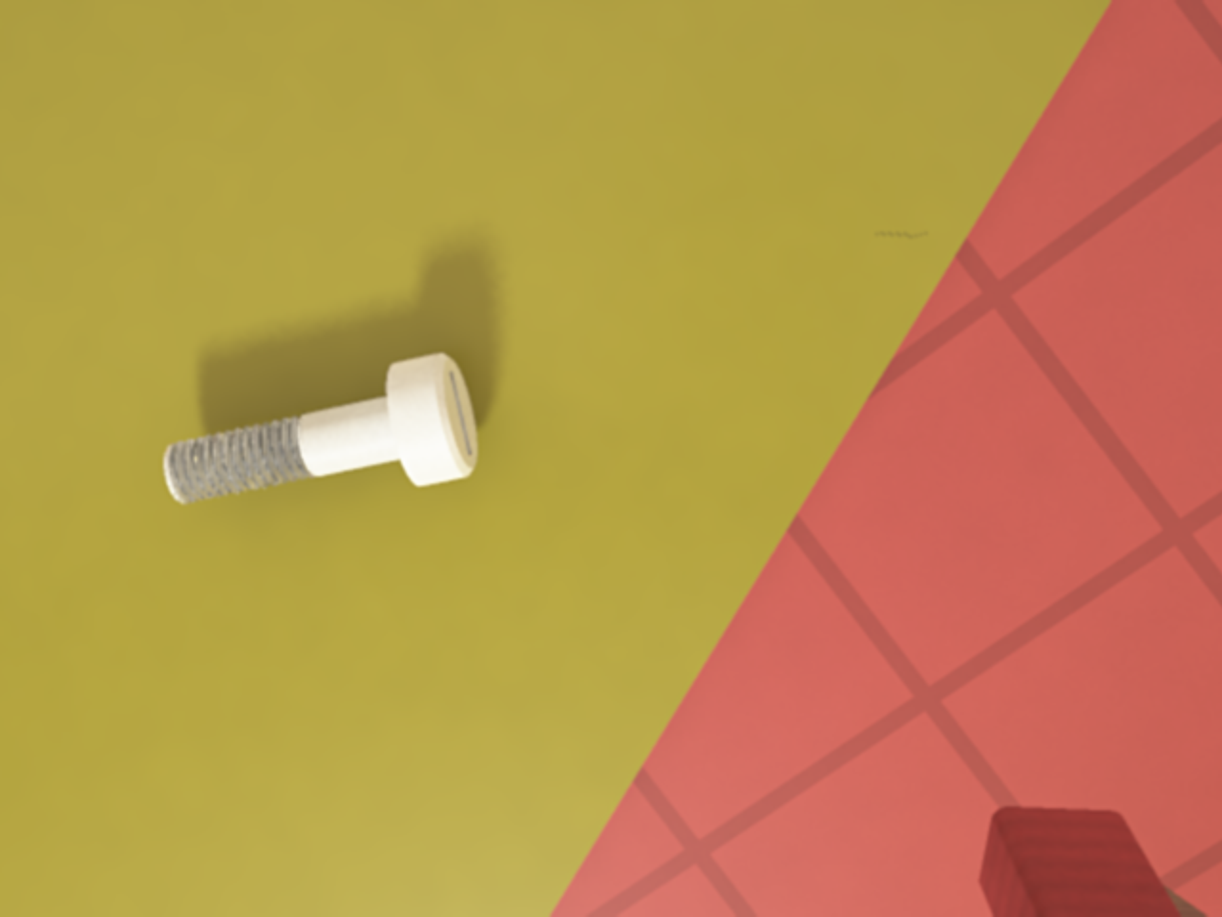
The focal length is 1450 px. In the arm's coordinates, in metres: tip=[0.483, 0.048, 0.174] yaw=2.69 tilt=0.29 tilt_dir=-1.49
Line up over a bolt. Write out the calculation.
Bolt: at (340, 438)
Spot straight below the gripper: (560, 560)
Error right in the picture ~ -0.032 m
Error up in the picture ~ 0.019 m
Picture right, in the arm's axes = (cos(yaw), sin(yaw)) = (cos(2.69), sin(2.69)) = (-0.900, 0.436)
Picture up, in the arm's axes = (-sin(yaw), cos(yaw)) = (-0.436, -0.900)
Move = error right * picture right + error up * picture up = -0.032 * (-0.900, 0.436) + 0.019 * (-0.436, -0.900) = (0.021, -0.031) m
Goal = tip + move = (0.483, 0.048) + (0.021, -0.031) = (0.504, 0.017) m
Length of the move = sqrt(0.021**2 + (-0.031)**2) = 0.037 m
Lined up before moving (within 0.02 m)? 0.037 >= 0.02, so no
